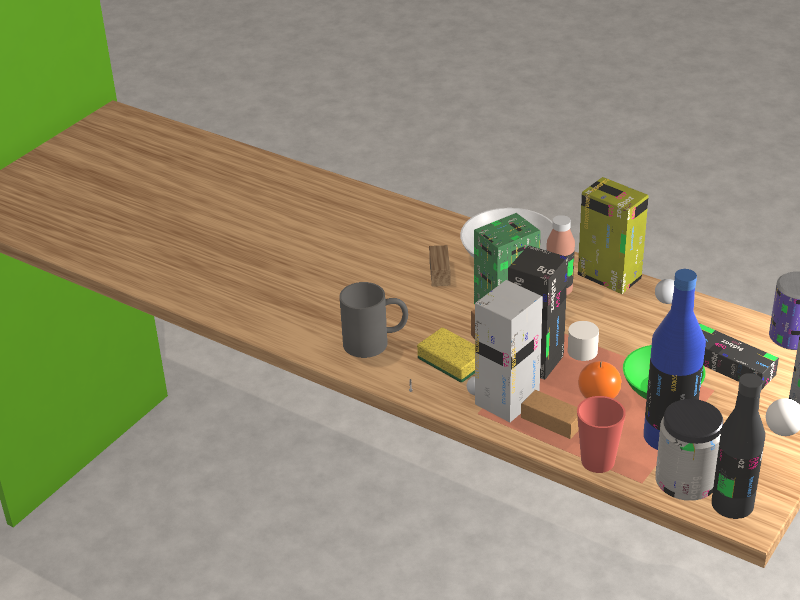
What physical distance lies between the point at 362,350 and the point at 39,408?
114.3cm

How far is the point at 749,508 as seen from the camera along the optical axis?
6.628 feet

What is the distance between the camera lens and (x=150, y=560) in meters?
3.143

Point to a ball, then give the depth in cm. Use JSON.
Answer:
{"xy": [783, 417], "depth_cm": 212.3}

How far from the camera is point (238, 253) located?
2.594 metres

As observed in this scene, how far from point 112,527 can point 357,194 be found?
1.037m

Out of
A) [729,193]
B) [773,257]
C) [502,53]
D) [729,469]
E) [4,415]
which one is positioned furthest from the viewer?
[502,53]

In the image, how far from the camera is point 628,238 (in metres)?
2.392

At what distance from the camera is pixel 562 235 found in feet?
7.851

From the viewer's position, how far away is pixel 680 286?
1983 mm

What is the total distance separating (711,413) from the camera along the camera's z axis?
6.615 feet

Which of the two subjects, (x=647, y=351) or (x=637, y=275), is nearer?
(x=647, y=351)

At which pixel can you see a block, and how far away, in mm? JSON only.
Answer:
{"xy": [439, 265], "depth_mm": 2483}

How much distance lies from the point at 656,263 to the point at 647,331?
163.7 centimetres

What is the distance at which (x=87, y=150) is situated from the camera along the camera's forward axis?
290.6cm

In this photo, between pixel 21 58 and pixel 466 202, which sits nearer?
pixel 21 58

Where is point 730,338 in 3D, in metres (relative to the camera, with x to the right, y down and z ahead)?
(0.530, 0.062, 2.291)

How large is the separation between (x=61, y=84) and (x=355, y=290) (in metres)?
0.952

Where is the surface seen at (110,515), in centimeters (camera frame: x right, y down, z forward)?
(-66.1, 49.2, 325.8)
